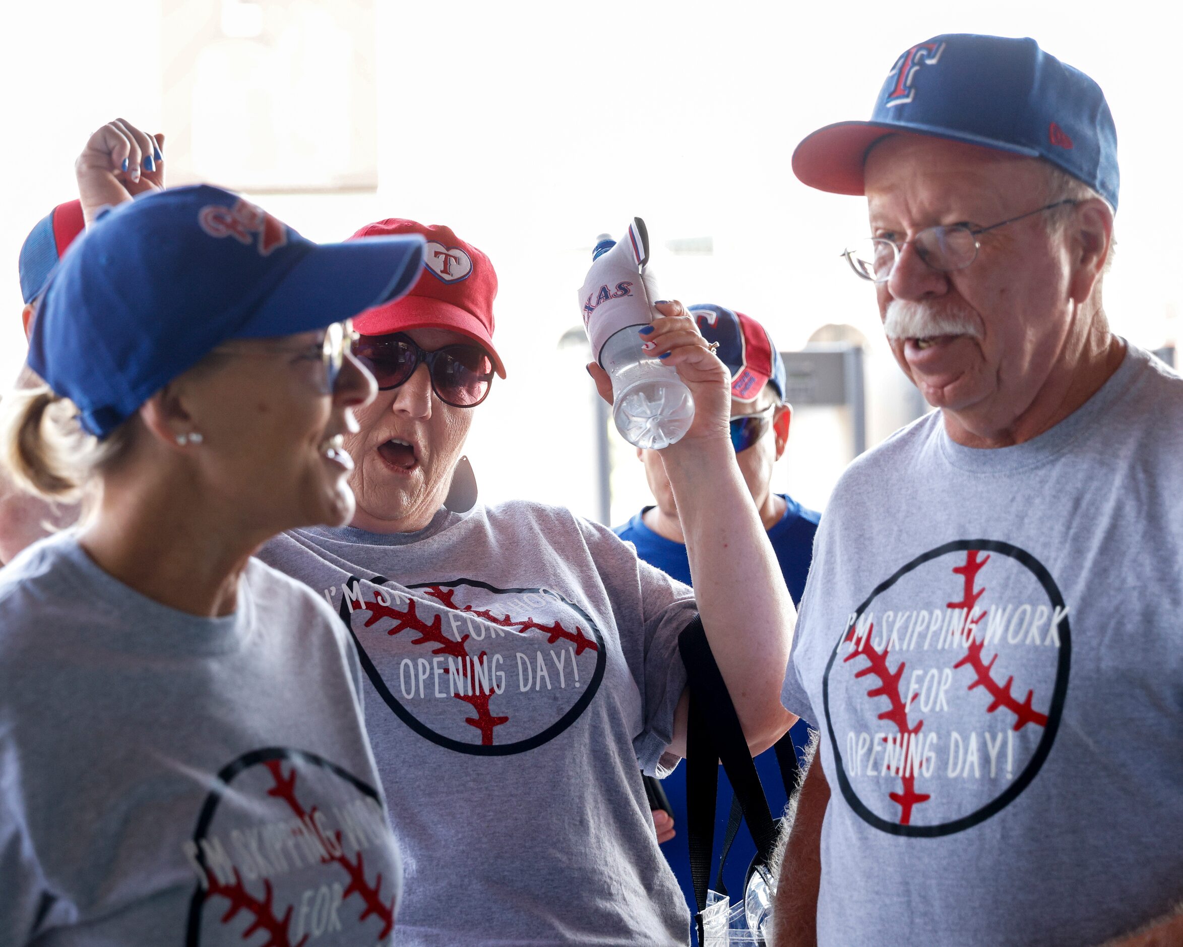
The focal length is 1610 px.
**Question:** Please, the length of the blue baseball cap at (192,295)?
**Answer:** 0.23 meters.

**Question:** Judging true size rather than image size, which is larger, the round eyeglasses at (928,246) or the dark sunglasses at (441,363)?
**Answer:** The round eyeglasses.

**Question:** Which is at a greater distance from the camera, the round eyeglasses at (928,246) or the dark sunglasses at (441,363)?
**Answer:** The dark sunglasses.

